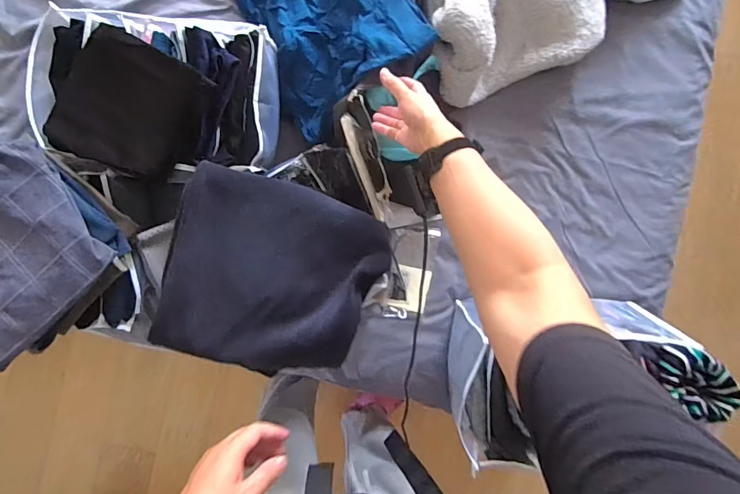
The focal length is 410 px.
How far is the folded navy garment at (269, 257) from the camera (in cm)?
54.4
